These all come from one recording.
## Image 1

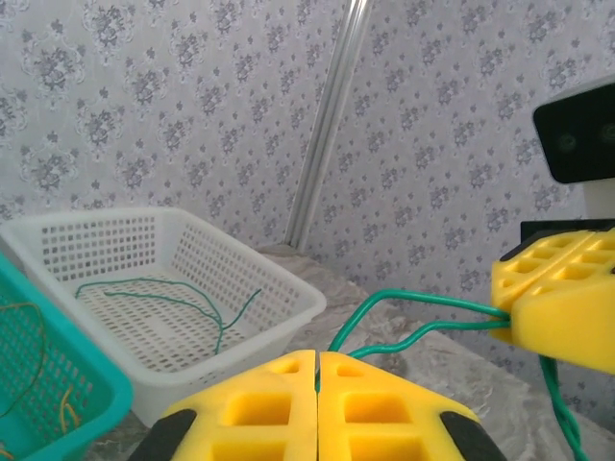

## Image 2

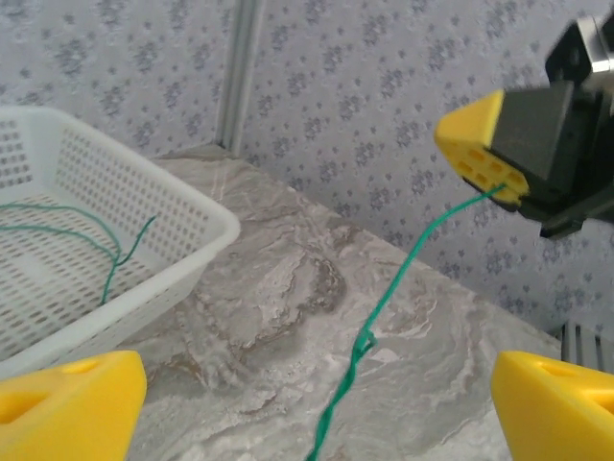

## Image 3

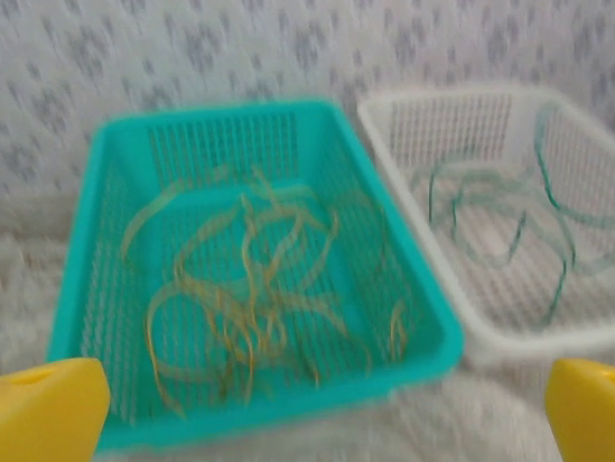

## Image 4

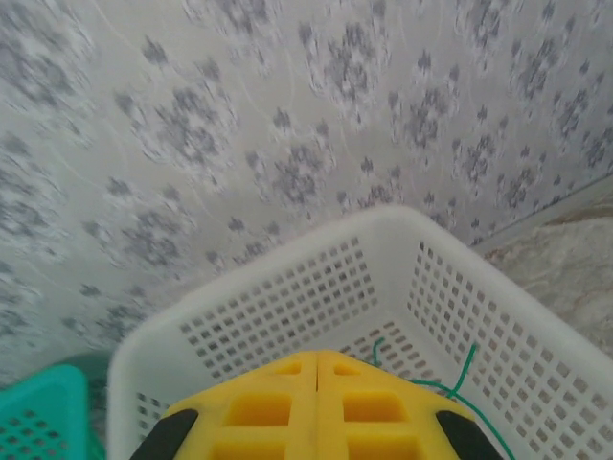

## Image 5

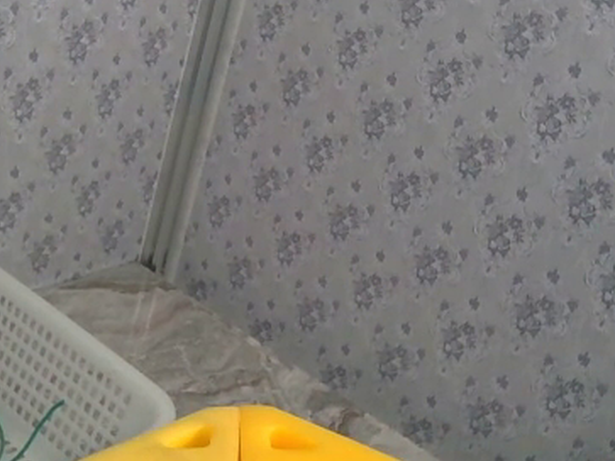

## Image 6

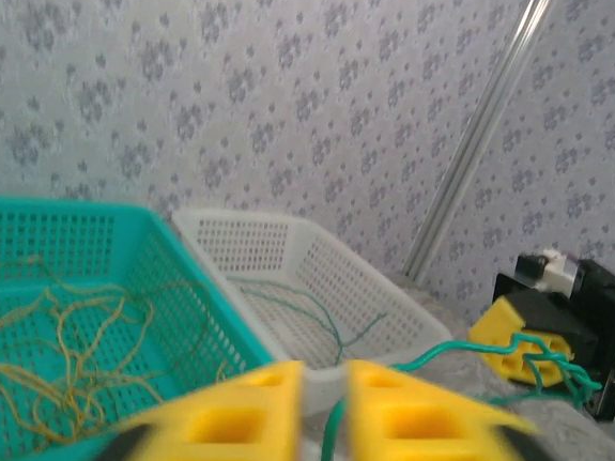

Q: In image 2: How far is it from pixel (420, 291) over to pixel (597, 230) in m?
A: The distance is about 0.268 m.
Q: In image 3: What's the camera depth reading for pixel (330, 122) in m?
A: Roughly 0.489 m from the viewpoint.
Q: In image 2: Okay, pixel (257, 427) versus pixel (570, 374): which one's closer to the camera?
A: The closer one is pixel (570, 374).
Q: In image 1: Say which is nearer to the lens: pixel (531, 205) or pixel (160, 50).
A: Pixel (160, 50) is closer.
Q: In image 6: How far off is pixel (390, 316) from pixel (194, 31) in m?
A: Somewhere around 0.451 m.
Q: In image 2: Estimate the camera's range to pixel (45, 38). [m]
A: 0.457 m or so.
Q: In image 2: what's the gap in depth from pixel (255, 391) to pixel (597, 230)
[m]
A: 0.178 m behind.
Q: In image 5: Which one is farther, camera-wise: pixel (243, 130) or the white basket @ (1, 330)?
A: Pixel (243, 130) sits farther back.
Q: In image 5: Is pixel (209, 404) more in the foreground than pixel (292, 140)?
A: Yes
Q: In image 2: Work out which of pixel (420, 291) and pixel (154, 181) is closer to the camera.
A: The closer one is pixel (154, 181).
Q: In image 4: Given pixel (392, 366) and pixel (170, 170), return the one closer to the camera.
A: pixel (170, 170)
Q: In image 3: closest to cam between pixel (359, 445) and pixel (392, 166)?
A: Pixel (359, 445) is the nearer one.
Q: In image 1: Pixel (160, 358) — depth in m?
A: Depth: 0.449 m.
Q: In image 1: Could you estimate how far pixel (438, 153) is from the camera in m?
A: Approximately 0.744 m.
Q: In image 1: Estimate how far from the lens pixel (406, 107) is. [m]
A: I'd say 0.773 m.
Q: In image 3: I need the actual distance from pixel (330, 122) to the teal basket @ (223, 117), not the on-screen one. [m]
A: It's about 0.120 m.
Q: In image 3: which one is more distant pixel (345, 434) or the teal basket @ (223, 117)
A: The teal basket @ (223, 117) is the farther one.
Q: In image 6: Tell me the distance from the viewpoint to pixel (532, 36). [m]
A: That's 0.804 m.
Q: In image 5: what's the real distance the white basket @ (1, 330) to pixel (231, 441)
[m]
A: Around 0.546 m.
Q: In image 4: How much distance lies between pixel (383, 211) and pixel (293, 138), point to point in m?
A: Looks like 0.102 m.
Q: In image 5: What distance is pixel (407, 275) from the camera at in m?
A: It's 0.777 m away.
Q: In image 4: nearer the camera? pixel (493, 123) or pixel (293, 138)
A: The nearer one is pixel (293, 138).
